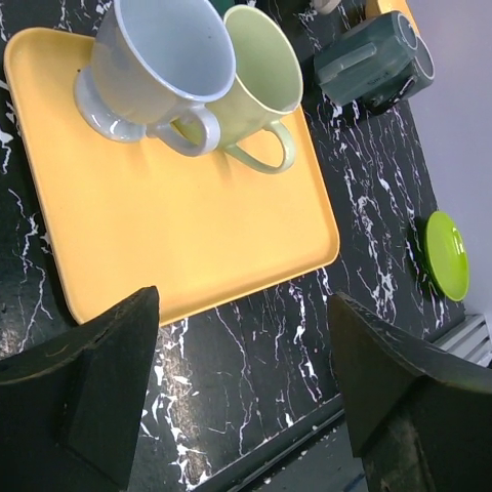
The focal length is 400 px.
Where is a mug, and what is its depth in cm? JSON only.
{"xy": [163, 58], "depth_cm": 29.0}
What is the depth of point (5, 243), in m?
0.242
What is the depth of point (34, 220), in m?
0.255
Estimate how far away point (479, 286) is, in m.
0.751
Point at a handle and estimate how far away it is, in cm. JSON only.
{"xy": [275, 127], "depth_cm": 32.1}
